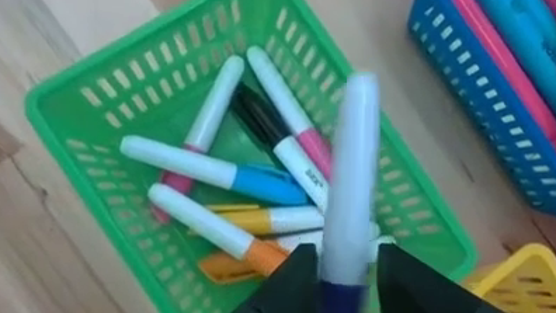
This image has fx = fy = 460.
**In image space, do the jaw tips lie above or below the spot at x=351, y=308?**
The jaw tips appear above the spot at x=351, y=308 in the image.

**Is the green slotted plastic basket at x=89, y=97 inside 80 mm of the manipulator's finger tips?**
no

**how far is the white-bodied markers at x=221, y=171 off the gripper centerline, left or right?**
5 cm to the left, approximately.

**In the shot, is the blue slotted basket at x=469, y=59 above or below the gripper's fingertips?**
In the shot, the blue slotted basket at x=469, y=59 is above the gripper's fingertips.

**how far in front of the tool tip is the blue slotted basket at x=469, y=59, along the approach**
Looks like 12 cm.

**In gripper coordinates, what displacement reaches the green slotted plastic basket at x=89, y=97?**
The gripper should go 10 cm to the left, 2 cm up and 9 cm forward.

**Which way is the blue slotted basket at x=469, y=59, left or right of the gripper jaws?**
Easy: right.

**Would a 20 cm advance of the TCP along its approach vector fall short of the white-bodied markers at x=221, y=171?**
no

